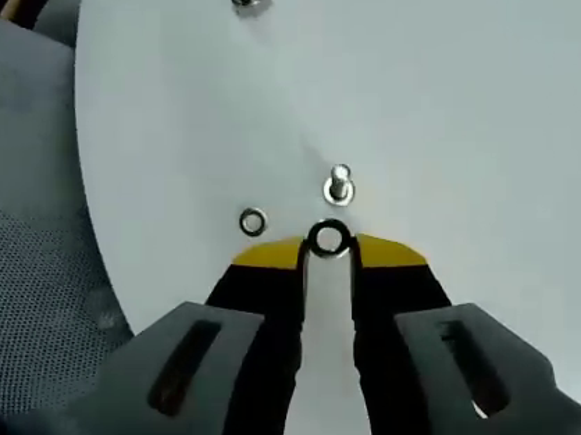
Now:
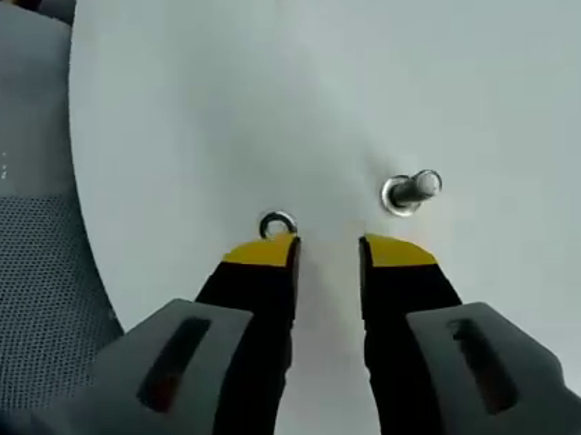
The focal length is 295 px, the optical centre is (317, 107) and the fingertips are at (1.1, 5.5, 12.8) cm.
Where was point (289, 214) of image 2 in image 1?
[262, 209]
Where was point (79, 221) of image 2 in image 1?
[88, 227]
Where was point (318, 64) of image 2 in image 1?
[290, 90]
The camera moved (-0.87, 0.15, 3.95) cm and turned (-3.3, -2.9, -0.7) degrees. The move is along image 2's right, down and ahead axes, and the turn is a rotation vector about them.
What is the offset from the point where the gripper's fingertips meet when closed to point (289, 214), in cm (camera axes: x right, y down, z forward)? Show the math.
In image 1: (262, 209)
Lens distortion: too large to triangulate
Estimated depth ~ 13.7 cm
Right of the camera ~ -1.4 cm
Down from the camera ~ 5.2 cm
Offset = (right, down, depth) - fingertips = (-1.4, 5.2, 13.7) - (1.1, 5.5, 12.8) = (-2.5, -0.3, 0.9) cm
Between the fingers? maybe
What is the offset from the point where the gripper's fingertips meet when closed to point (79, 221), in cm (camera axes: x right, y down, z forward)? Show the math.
In image 1: (88, 227)
Lens distortion: large, but it mostly cancels out here
Corrected for the turn = (88, 227) rotated by (3.3, 2.9, 0.7) degrees = (114, 201)
Disparity in x = 114 - 79 = 35 px
Pixels from centre = 114 - 317 = -203 px
Depth = (focal length * move right - pixels from centre * move ahead) / disparity = (295 * (-0.87) - (-203) * 3.95) / 35 = (-256.65 - (-801.85)) / 35 = 545.2 / 35 = 15.6 cm
Right of the camera ~ -18.1 cm
Down from the camera ~ 8.7 cm
Offset = (right, down, depth) - fingertips = (-18.1, 8.7, 15.6) - (1.1, 5.5, 12.8) = (-19.2, 3.2, 2.8) cm
Between the fingers? no
